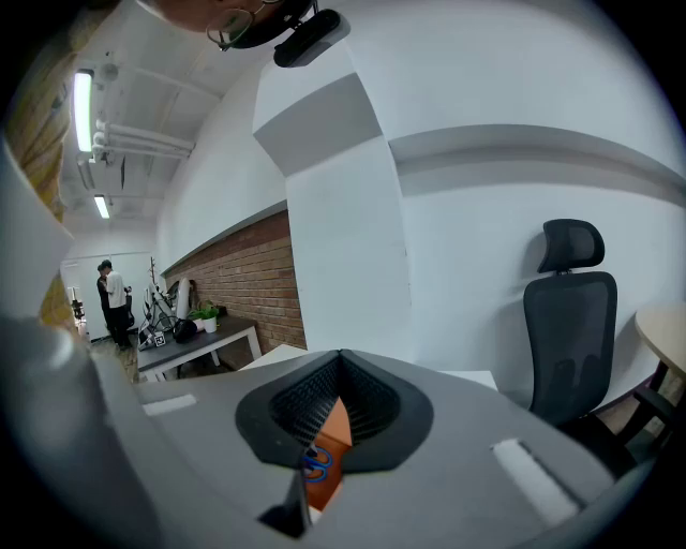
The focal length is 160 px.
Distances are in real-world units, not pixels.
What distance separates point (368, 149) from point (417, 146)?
0.183 meters

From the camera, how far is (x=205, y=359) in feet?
5.700

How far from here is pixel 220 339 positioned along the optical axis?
0.825 m

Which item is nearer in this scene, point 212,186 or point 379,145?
point 379,145

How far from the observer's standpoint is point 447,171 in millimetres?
488

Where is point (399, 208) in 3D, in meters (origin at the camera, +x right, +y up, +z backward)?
(0.150, 0.171, -0.422)

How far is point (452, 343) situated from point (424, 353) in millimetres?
123

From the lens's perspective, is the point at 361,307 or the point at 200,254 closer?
the point at 361,307

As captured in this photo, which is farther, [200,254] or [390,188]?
[200,254]

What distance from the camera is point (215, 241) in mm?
1170

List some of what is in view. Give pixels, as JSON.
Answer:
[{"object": "container", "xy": [334, 424]}]

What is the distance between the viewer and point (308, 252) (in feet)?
1.877

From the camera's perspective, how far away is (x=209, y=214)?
3.330 ft

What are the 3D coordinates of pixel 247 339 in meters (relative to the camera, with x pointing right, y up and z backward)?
(-0.819, -0.577, -1.175)

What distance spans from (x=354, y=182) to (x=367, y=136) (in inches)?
6.20

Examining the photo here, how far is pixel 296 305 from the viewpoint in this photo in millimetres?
888

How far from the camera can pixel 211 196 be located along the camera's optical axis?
3.233 feet

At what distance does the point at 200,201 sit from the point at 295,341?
144.9 centimetres
